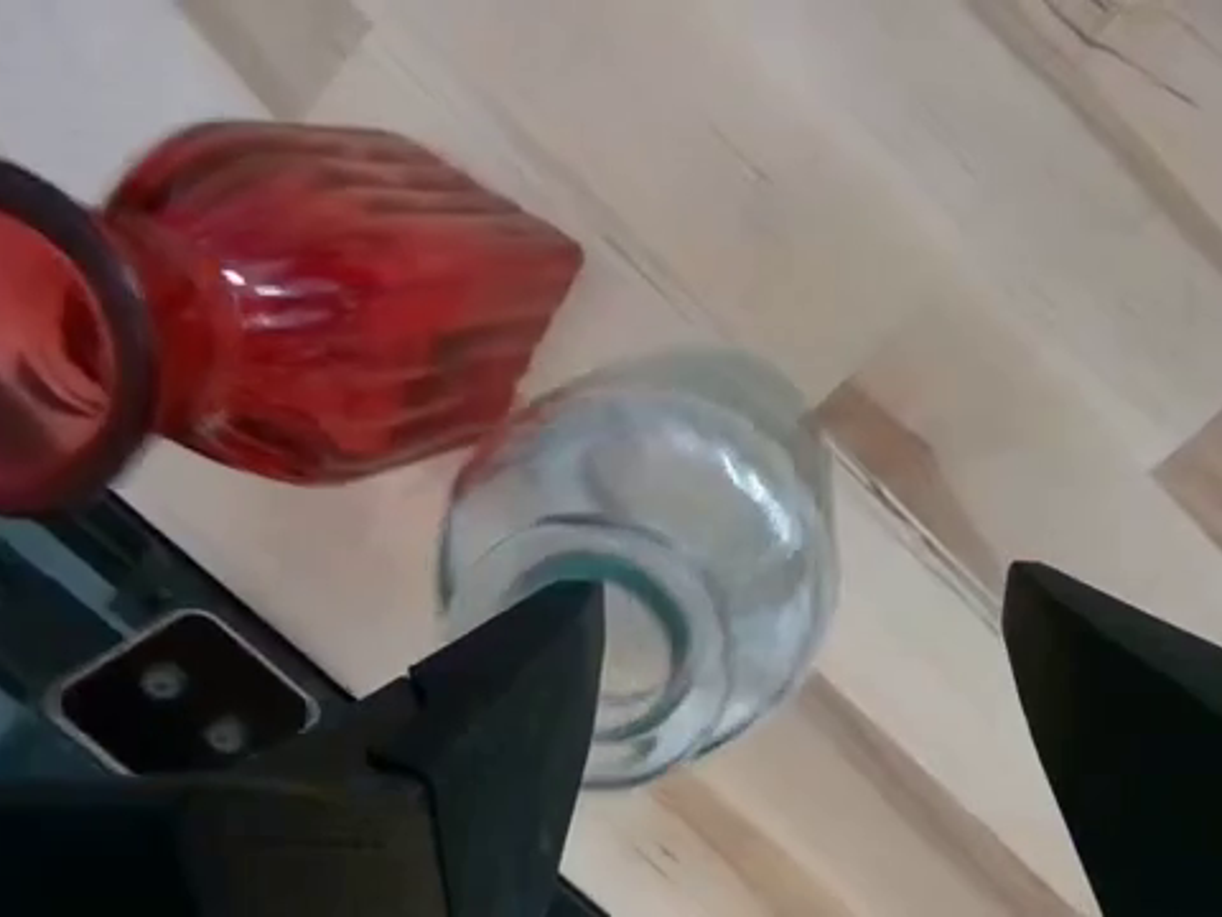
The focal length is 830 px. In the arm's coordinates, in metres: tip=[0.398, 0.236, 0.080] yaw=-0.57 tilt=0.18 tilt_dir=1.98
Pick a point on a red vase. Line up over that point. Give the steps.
Red vase: pixel (281, 296)
Spot straight below the gripper: (811, 574)
Offset right in the image ≈ -0.070 m
Offset up in the image ≈ 0.039 m
Image right, in the arm's axes = (cos(yaw), sin(yaw)) = (cos(-0.57), sin(-0.57)) = (0.842, -0.540)
Image up, in the arm's axes = (-sin(yaw), cos(yaw)) = (0.540, 0.842)
Move = offset right * image right + offset up * image up = -0.070 * (0.842, -0.540) + 0.039 * (0.540, 0.842) = (-0.038, 0.071) m
Target = tip + move = (0.398, 0.236) + (-0.038, 0.071) = (0.360, 0.307) m
Length of the move = sqrt((-0.038)^2 + 0.071^2) = 0.081 m
Lined up before the move (within 0.02 m)? 0.081 >= 0.02, so no
